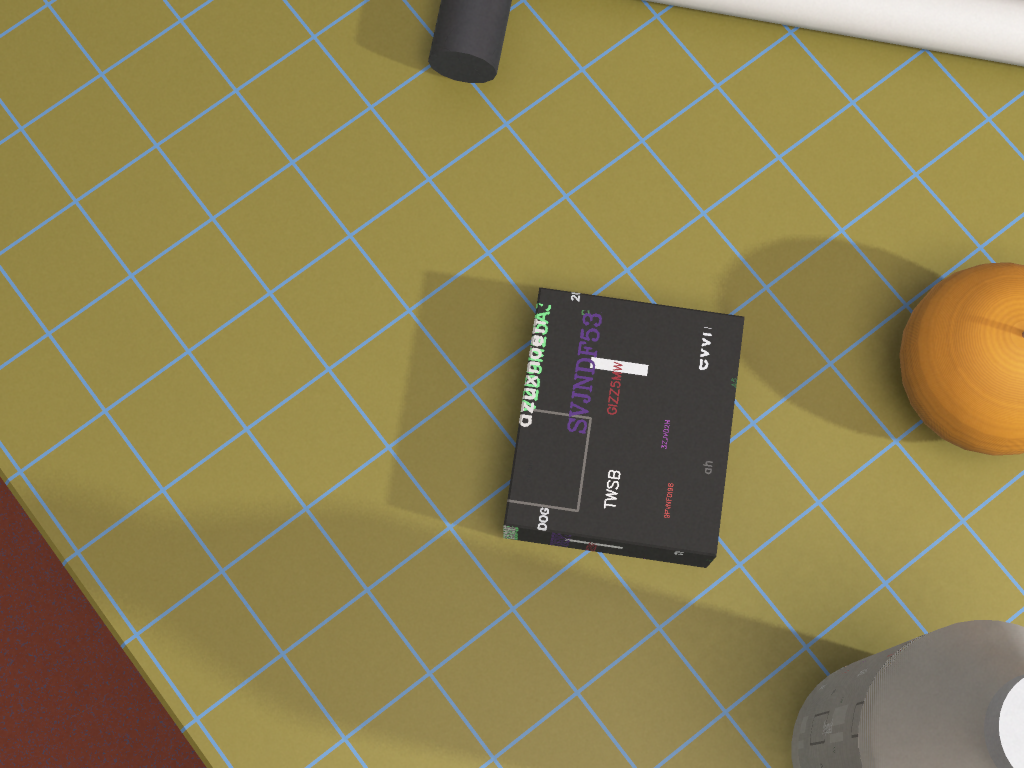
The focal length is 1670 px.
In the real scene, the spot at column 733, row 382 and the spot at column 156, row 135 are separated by 10 inches, point to point.
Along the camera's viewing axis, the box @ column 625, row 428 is 23 inches out.
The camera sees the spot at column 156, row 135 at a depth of 26 inches.
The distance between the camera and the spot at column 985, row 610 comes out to 24 inches.
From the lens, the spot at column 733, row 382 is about 23 inches away.
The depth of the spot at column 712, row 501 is 23 inches.
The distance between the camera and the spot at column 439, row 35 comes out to 25 inches.
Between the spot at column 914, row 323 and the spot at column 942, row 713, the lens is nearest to the spot at column 942, row 713.
